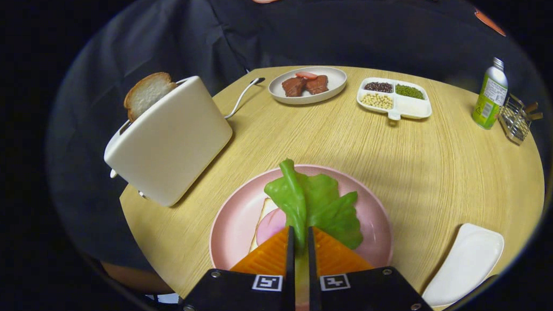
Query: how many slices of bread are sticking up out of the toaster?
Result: looks like one
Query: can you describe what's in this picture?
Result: a gripper is reaching over a light wooden table set with food and a few kitchen things. there's a pale toaster on the left, a dish of reddish-brown food at the back, a divided tray with small beans or grains, and a green and white can or bottle on the right. right in front is a pink plate with a leafy green piece on it.
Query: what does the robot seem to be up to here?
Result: it looks like it's putting together a sandwich or plate of food, handling some lettuce.
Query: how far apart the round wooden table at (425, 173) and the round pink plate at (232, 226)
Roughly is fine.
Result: 28 cm
